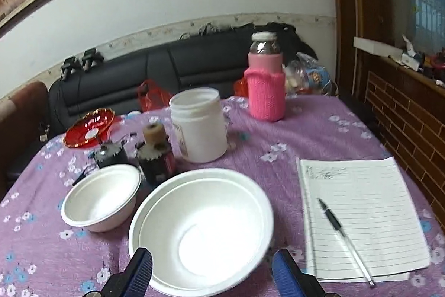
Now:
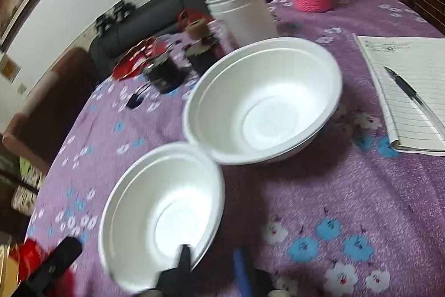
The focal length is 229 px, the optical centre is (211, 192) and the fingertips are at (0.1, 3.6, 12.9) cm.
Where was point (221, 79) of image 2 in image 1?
[165, 201]
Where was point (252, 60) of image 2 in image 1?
[196, 187]
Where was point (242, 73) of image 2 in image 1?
[184, 197]
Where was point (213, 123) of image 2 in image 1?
[152, 243]
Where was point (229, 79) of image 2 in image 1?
[172, 202]
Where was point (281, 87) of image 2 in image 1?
[218, 216]
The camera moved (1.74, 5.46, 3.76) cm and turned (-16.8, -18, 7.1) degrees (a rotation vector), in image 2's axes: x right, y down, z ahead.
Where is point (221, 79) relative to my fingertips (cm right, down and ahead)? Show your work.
Same point in image 1: (165, 201)
Lens distortion: too large to triangulate
Depth ≈ 23.2 cm
Right of the camera ≈ 1.2 cm
Down from the camera ≈ -12.5 cm
From the fingertips = (right, down, depth) − fingertips = (1.2, -12.5, 23.2) − (0.1, 3.6, 12.9) = (1.1, -16.1, 10.3) cm
Between the fingers? no
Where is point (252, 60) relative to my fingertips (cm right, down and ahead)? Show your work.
Same point in image 1: (196, 187)
Lens distortion: too large to triangulate
Depth ≈ 21.9 cm
Right of the camera ≈ 4.6 cm
Down from the camera ≈ -14.4 cm
From the fingertips = (right, down, depth) − fingertips = (4.6, -14.4, 21.9) − (0.1, 3.6, 12.9) = (4.5, -18.0, 9.0) cm
Between the fingers? no
